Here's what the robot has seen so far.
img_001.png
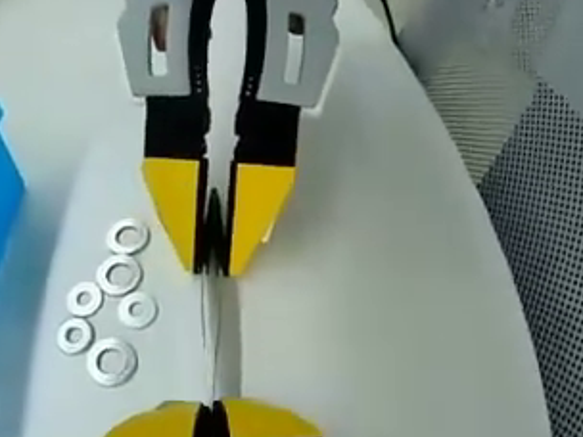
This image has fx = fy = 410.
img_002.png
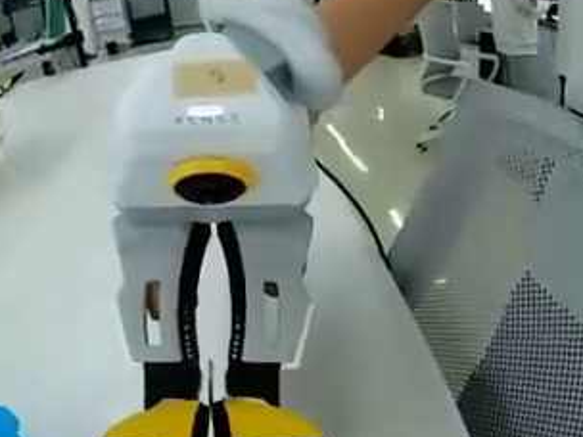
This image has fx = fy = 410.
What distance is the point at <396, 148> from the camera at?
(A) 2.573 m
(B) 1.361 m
A
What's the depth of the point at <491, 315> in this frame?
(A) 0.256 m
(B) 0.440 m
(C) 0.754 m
A
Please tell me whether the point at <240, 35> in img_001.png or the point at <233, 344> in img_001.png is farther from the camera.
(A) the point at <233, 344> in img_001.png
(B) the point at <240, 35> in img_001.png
B
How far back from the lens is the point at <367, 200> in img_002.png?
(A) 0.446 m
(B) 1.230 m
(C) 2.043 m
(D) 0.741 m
C
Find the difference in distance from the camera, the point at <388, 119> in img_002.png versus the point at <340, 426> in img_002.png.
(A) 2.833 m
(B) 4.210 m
A
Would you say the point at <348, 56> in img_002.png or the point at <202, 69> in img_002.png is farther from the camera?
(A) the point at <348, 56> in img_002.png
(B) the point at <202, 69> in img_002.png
A
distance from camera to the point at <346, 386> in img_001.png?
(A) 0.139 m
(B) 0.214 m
A
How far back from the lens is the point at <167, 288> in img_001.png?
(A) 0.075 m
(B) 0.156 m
B
